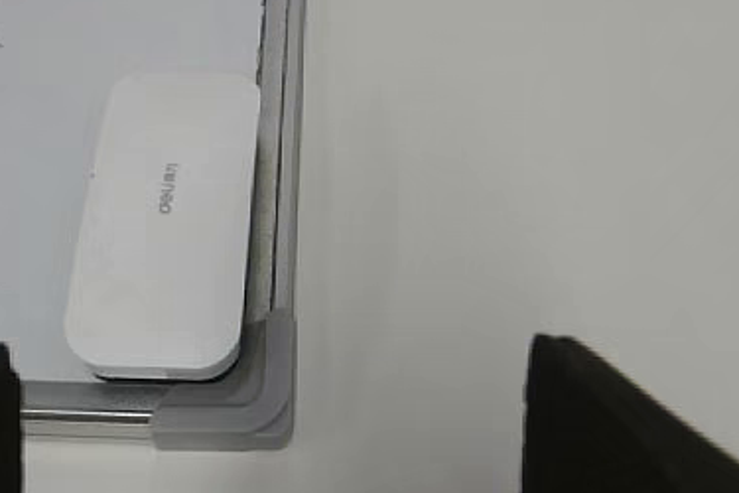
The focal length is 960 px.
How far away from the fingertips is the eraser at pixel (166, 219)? 26 centimetres
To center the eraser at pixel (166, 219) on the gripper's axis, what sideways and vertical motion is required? left 3 centimetres, down 9 centimetres
